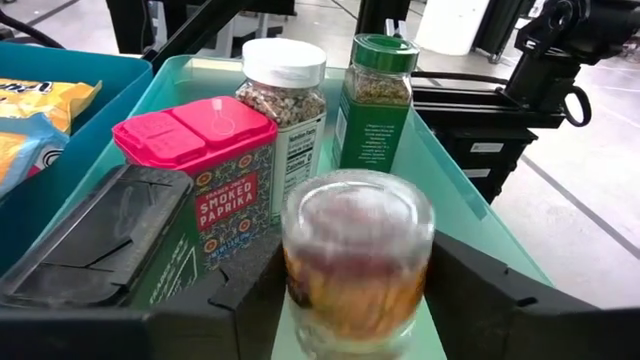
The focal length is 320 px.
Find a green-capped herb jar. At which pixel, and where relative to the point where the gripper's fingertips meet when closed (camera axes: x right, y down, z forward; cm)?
(379, 100), offset (2.8, -7.5, 10.8)

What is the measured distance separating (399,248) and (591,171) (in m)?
2.529

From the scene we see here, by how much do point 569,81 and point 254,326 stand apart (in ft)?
1.533

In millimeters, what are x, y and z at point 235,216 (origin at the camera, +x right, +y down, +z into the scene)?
(-46, 18, 172)

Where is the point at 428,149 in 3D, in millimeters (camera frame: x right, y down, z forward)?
(70, -22, 213)

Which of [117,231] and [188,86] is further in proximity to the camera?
[188,86]

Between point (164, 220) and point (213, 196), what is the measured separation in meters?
0.051

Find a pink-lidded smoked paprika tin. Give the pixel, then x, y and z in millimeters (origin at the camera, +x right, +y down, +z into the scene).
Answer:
[205,165], at (-50, -8, 137)

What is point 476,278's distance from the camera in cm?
7.0

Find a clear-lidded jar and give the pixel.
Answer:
[359, 254]

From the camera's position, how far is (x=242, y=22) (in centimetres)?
141.4

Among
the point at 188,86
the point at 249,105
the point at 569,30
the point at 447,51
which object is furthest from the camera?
the point at 447,51

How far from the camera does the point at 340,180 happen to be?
0.104m

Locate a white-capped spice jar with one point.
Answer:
(282,100)

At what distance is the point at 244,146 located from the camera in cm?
15.0

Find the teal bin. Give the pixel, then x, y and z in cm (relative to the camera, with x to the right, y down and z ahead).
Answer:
[440, 174], at (7.2, -0.5, 19.8)

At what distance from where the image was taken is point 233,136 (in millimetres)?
148

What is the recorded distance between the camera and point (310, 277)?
8.4cm

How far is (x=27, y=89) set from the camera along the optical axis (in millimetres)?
221

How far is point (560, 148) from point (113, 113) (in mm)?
2664

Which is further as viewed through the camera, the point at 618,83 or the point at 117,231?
the point at 618,83

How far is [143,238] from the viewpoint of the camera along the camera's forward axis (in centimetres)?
9.5
